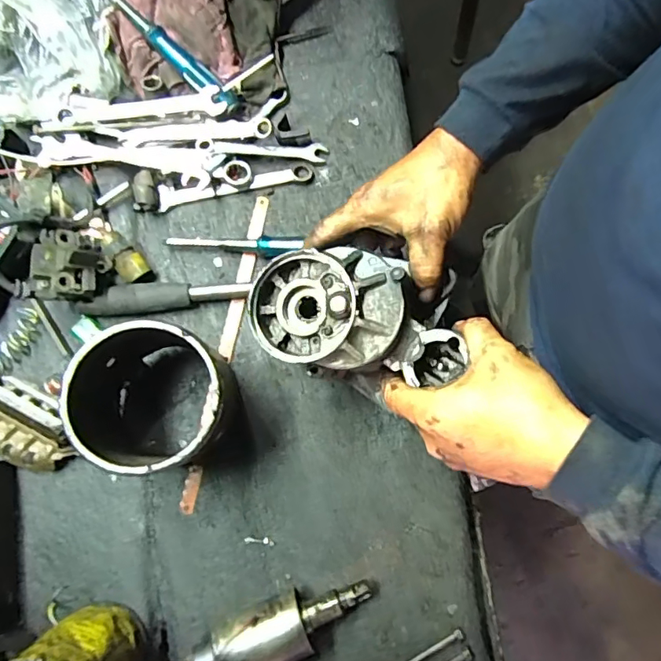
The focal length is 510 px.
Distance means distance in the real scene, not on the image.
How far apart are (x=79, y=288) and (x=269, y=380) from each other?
187 millimetres

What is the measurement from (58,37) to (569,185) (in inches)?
19.51

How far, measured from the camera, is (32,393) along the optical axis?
0.47m

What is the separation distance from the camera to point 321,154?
0.53 meters

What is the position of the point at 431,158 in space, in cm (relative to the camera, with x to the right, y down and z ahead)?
(7.4, -12.7, 36.8)

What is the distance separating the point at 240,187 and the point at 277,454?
0.870 feet

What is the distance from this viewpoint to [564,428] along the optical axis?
11.69 inches

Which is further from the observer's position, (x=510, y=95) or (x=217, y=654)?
(x=217, y=654)

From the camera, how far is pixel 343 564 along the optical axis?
46.0cm

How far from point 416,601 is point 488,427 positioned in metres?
0.22

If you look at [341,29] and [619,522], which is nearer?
[619,522]

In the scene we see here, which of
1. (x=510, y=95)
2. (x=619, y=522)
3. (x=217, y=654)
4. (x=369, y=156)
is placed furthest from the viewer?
(x=369, y=156)

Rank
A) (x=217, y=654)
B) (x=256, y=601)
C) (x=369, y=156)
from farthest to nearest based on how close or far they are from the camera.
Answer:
(x=369, y=156), (x=256, y=601), (x=217, y=654)

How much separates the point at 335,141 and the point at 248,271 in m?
0.16

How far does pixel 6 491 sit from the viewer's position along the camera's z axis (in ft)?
1.52

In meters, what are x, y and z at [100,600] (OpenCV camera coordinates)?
(-0.195, 0.230, 0.456)

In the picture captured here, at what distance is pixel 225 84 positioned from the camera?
511 mm

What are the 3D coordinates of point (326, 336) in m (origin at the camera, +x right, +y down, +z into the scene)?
(-0.002, 0.004, 0.364)

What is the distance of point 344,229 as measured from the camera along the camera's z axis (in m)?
0.40

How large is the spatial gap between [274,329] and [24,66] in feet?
1.38

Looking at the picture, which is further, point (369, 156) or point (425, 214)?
point (369, 156)

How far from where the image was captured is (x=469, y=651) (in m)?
0.43

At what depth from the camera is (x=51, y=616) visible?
45.2 cm
